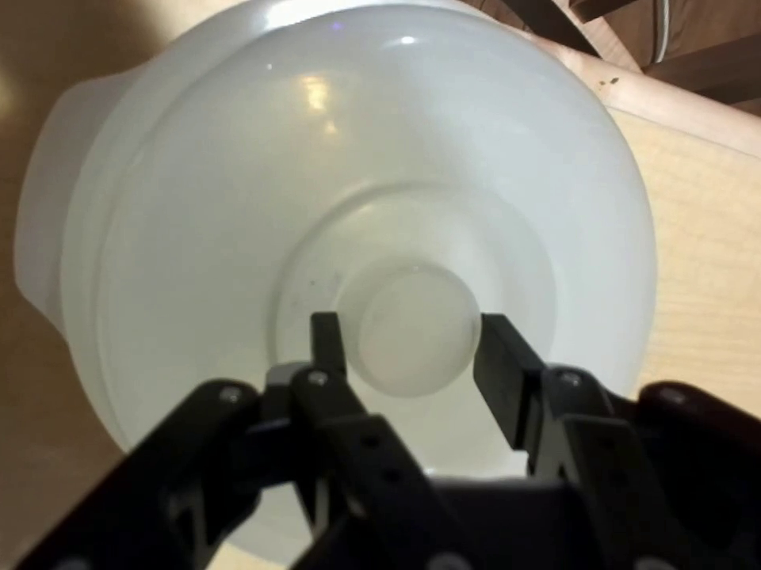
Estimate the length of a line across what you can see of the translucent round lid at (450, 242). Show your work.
True span ≈ 17.5 cm
Opposite edges: (111, 211), (654, 262)
Apparent span = √((654 - 111)² + (262 - 211)²) = 545 px
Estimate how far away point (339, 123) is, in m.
0.163
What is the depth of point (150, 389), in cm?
17.8
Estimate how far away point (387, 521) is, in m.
0.077
